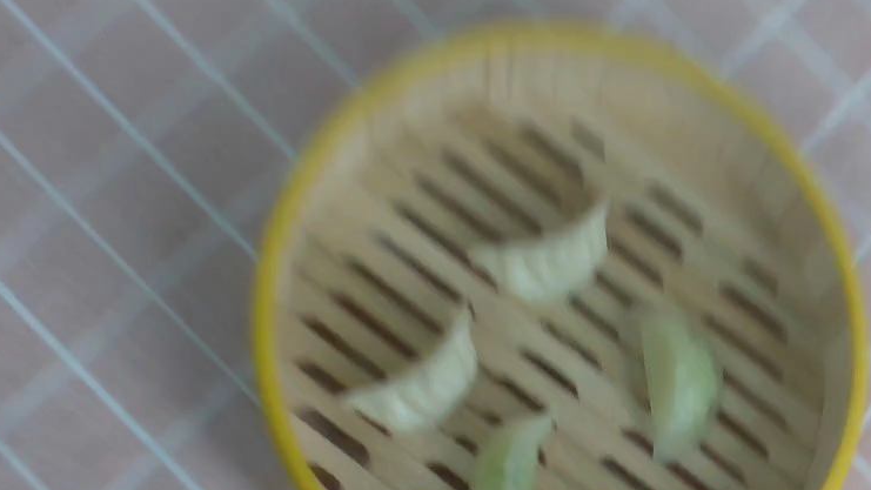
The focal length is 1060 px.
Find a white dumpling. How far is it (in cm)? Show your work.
Pixel: (547, 266)
Edges: (495, 281), (606, 239)
Span in the image = sqrt((606 - 495)^2 + (281 - 239)^2) = 119 px
Actual span: about 4.2 cm
Depth = focal length * actual span / span in the image = 1060 * 4.2 / 119 = 37.4 cm
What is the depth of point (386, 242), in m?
0.37
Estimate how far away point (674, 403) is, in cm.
37.3
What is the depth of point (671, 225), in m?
0.39
